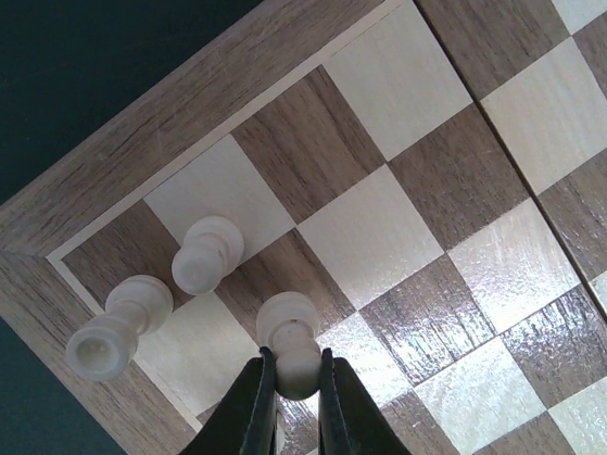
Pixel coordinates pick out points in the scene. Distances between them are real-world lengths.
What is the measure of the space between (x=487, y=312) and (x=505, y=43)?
7.3 cm

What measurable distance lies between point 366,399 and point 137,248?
3.04 inches

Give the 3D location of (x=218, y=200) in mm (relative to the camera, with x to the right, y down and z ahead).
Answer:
(-23, -7, 115)

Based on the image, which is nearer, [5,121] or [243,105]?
[243,105]

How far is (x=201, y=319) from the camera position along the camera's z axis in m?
0.12

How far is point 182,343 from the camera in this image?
0.12m

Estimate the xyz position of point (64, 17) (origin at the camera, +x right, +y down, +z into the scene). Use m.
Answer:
(-0.073, -0.064, 0.128)

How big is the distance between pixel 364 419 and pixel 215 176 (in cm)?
7.4

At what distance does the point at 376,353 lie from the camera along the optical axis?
0.410ft

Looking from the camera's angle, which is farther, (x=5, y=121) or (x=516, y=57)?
(x=5, y=121)

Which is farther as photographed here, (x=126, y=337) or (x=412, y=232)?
(x=412, y=232)

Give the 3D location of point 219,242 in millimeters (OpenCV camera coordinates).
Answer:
(-21, 4, 104)

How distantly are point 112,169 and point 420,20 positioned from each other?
8.9cm

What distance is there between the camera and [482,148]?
0.374ft

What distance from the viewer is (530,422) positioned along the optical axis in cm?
13.1

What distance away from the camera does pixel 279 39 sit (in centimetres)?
10.7

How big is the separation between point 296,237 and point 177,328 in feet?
0.14

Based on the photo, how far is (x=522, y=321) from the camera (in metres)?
0.12

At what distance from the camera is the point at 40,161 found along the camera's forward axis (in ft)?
0.45

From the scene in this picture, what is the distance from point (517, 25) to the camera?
4.27 inches

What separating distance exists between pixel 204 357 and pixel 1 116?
101 mm
